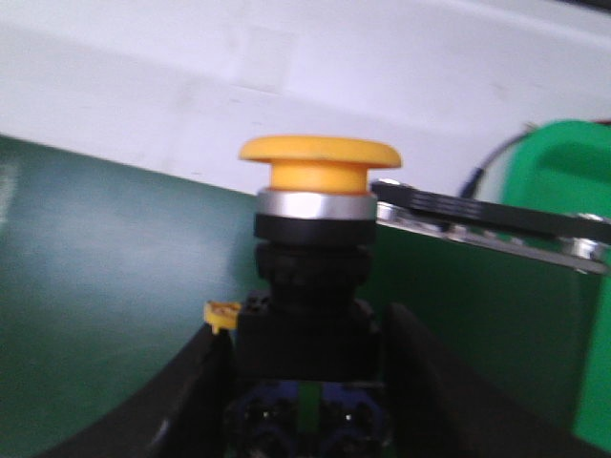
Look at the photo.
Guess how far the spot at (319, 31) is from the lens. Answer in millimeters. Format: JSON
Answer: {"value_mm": 299}
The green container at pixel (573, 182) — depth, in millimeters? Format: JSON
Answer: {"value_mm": 294}
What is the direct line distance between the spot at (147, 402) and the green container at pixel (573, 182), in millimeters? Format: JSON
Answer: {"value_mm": 295}
